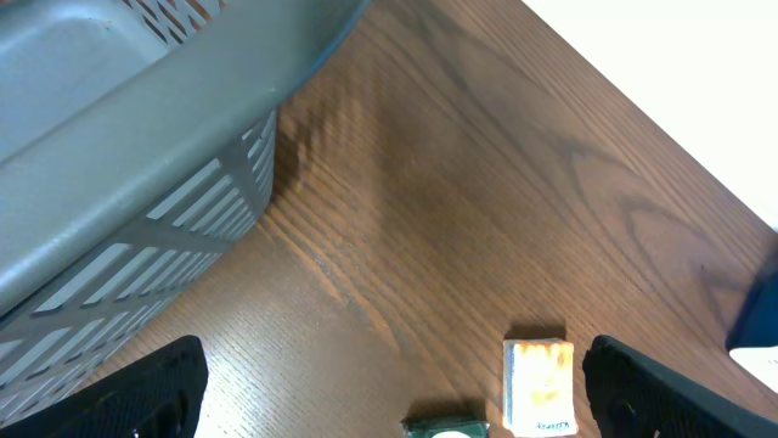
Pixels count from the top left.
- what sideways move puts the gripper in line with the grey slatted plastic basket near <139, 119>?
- left 2.0 inches
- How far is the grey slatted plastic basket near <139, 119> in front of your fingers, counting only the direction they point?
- 0.4 inches
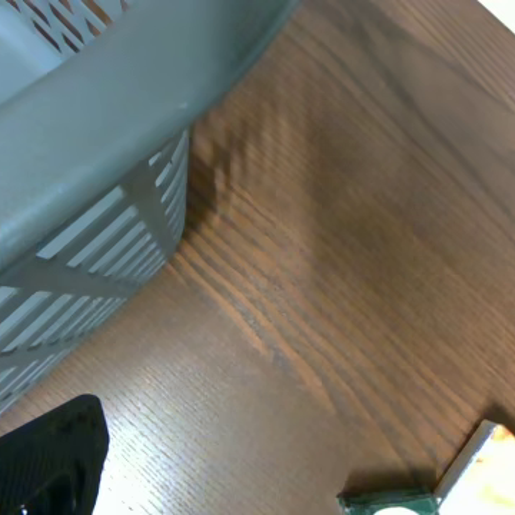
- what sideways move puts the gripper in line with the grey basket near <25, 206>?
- left 2.0 inches
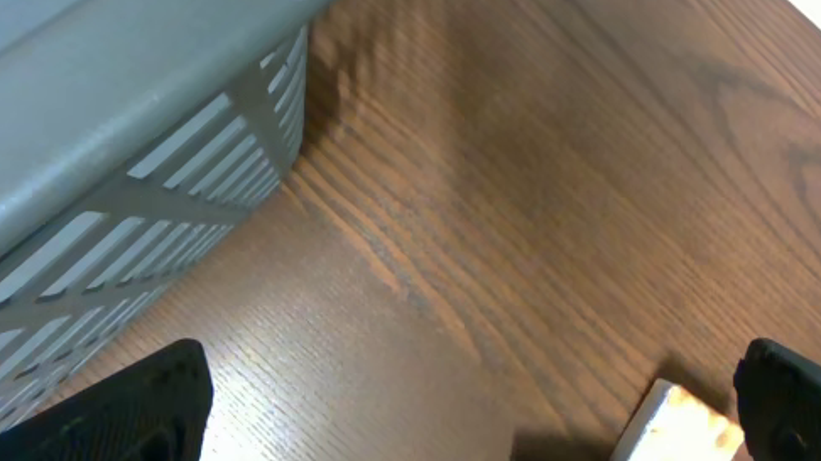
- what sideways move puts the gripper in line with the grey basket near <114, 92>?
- left 2.0 inches
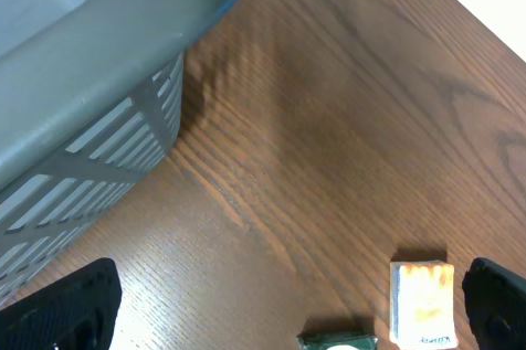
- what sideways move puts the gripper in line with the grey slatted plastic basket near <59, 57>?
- left 2.0 inches
